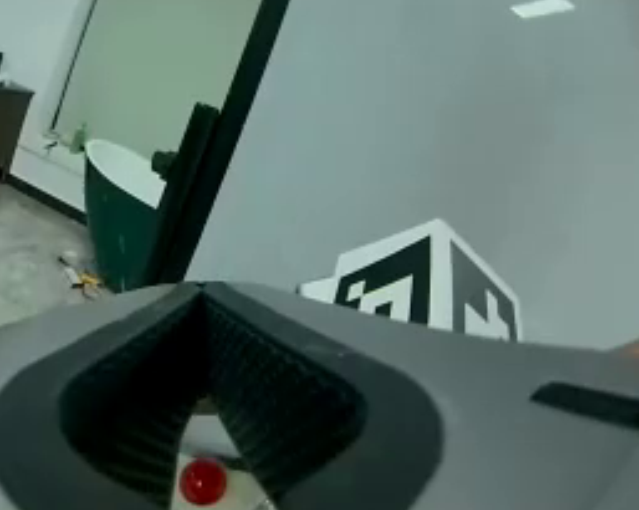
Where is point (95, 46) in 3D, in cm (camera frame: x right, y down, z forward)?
(-154.2, -139.9, 201.7)

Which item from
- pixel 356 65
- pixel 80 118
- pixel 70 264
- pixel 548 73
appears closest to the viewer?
pixel 356 65

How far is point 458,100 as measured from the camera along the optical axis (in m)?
0.304

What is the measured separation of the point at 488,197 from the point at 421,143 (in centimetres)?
8.6

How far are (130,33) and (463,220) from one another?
262.5cm

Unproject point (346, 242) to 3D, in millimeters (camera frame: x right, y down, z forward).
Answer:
(23, -10, 329)

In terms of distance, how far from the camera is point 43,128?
2.137 metres

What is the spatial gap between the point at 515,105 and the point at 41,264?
2.215 meters

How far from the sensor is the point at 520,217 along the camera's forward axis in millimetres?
365

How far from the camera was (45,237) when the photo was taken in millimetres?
1995

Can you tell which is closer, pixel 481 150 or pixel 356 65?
pixel 356 65

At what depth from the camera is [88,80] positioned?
82.90 inches

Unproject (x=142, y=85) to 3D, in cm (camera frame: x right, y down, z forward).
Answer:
(-119.3, -112.0, 220.1)

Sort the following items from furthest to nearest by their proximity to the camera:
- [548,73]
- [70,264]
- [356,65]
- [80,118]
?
1. [80,118]
2. [70,264]
3. [548,73]
4. [356,65]

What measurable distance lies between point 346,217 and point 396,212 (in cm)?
4.3

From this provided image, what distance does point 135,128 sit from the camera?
230.9 centimetres

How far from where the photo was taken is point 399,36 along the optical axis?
10.72 inches

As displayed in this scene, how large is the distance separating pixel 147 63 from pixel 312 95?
8.123 feet

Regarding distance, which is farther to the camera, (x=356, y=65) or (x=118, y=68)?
(x=118, y=68)

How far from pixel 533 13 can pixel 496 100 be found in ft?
0.300

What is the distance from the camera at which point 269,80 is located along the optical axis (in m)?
0.264

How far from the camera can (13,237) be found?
70.62 inches
